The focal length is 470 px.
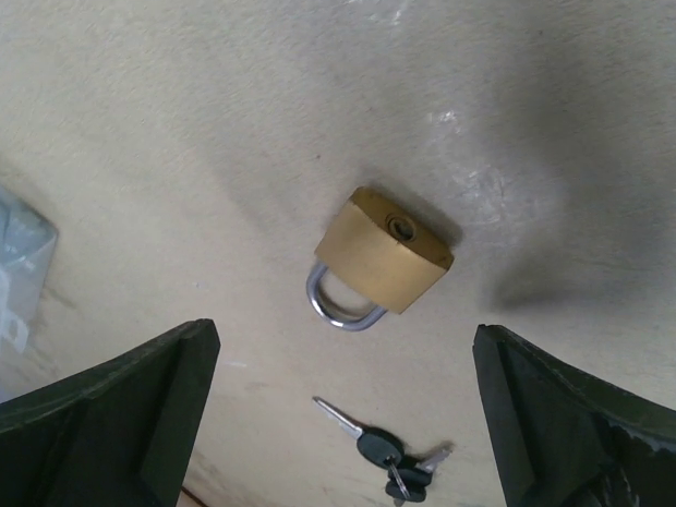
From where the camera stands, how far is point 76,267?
0.875 ft

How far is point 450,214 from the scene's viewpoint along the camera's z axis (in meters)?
0.14

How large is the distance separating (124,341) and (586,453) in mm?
290

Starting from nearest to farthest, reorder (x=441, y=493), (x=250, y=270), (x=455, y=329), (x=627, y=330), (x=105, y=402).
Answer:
(x=105, y=402) → (x=627, y=330) → (x=455, y=329) → (x=250, y=270) → (x=441, y=493)

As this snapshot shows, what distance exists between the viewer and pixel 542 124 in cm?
11.1

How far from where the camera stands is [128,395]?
96mm

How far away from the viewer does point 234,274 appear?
0.20 m

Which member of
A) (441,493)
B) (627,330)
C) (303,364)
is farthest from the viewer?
(441,493)

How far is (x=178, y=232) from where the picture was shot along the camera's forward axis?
205mm

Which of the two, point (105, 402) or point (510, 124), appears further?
point (510, 124)

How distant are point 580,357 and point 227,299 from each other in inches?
5.90

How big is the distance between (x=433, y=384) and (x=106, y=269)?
178 millimetres

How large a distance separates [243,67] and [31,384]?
18.42 inches

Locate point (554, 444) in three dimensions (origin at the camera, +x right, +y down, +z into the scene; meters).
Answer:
(0.041, 0.036, 0.085)

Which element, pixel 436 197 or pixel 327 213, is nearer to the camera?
pixel 436 197

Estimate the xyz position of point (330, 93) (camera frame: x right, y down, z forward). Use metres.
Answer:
(-0.002, -0.045, 0.131)

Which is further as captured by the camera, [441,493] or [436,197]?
[441,493]

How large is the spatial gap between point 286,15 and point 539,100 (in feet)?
0.22

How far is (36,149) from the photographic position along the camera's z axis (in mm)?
211

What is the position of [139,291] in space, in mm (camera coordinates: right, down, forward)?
(-104, 20, 252)

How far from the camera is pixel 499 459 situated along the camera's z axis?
12.0 cm

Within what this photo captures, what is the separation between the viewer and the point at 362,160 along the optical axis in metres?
0.14

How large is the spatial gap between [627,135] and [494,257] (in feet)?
0.17
